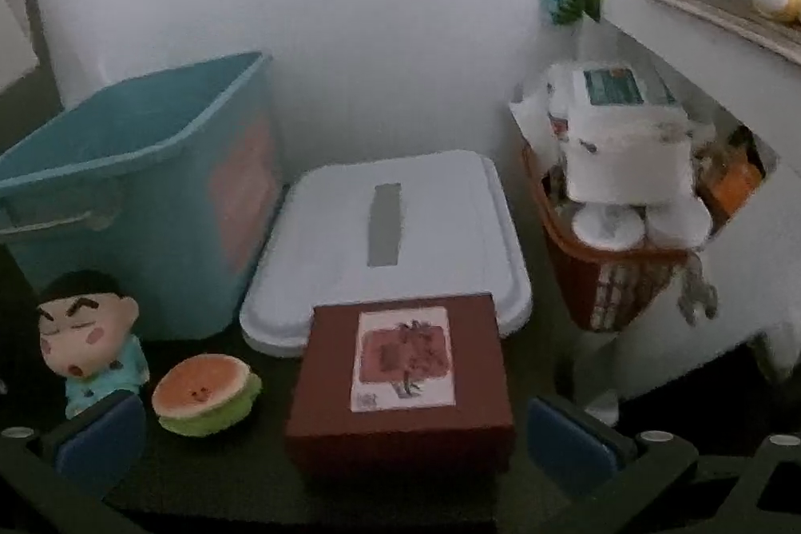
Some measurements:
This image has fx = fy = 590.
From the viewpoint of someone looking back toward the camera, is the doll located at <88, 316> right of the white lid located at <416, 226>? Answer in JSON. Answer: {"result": "yes"}
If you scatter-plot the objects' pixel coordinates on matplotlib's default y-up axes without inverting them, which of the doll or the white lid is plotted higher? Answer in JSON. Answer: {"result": "the doll"}
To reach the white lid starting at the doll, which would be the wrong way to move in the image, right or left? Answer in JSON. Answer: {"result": "left"}
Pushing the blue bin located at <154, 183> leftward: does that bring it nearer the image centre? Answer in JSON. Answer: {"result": "no"}
